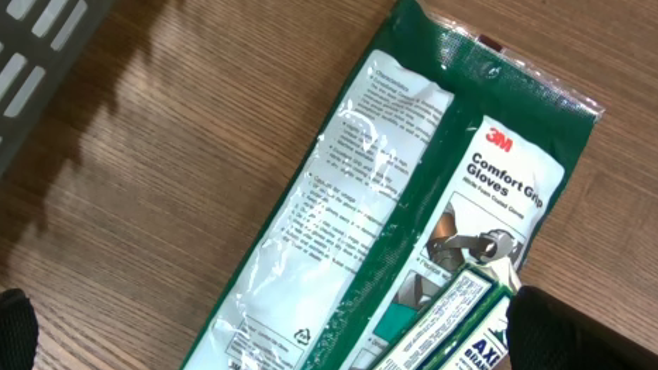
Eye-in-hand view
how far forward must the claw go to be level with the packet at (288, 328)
approximately 0.096 m

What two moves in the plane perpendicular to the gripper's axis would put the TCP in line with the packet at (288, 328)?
right by 0.007 m / down by 0.108 m

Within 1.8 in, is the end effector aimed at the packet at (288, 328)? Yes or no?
no

